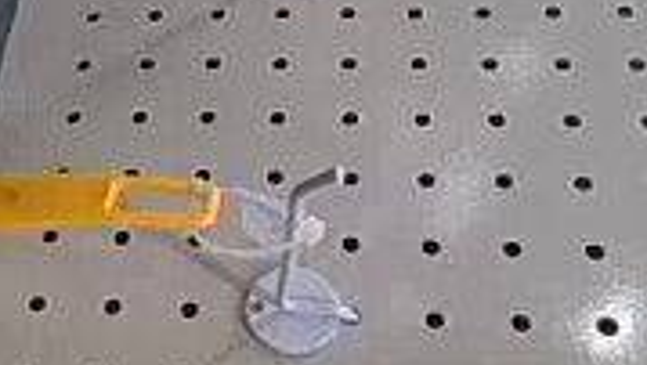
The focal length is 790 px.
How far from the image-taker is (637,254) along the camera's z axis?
30.1cm

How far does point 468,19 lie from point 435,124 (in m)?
0.06

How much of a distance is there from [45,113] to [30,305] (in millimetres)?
89

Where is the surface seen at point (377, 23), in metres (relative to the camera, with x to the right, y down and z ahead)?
(0.021, -0.068, 0.355)

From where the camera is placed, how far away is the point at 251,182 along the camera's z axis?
30.9 cm

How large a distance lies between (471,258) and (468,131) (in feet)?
0.18

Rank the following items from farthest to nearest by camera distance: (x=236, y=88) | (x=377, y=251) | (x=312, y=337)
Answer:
(x=236, y=88)
(x=377, y=251)
(x=312, y=337)

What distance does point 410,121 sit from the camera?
1.076 ft

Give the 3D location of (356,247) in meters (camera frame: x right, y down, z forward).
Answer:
(0.011, 0.025, 0.297)

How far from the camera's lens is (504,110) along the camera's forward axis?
0.33 m

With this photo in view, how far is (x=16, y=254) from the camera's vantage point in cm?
28.6

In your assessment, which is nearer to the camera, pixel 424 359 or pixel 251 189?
pixel 424 359

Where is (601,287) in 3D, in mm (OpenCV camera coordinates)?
(95, 38, 293)

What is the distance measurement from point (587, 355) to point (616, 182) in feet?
0.24

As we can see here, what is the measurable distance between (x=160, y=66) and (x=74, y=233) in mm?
87

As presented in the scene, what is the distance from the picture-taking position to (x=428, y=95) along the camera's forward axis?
1.099 ft

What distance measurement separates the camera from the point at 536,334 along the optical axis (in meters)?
0.28

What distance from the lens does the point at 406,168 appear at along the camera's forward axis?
31.6 centimetres

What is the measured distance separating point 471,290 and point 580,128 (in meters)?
0.09

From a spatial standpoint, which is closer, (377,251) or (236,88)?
(377,251)

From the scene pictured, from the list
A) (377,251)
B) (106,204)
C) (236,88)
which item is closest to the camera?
(106,204)

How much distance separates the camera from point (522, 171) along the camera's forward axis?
1.040ft

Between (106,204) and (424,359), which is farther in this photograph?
(424,359)
